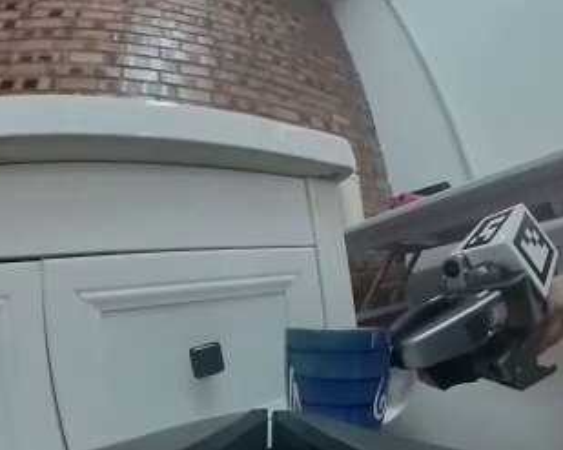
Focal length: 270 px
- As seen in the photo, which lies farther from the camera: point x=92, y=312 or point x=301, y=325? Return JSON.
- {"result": "point x=301, y=325"}
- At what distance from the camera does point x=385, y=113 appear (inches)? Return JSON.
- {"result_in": 51.8}
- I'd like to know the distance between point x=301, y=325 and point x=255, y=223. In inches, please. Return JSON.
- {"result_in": 5.0}
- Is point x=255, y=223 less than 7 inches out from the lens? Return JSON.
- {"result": false}
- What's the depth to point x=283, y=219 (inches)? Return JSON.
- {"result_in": 12.9}
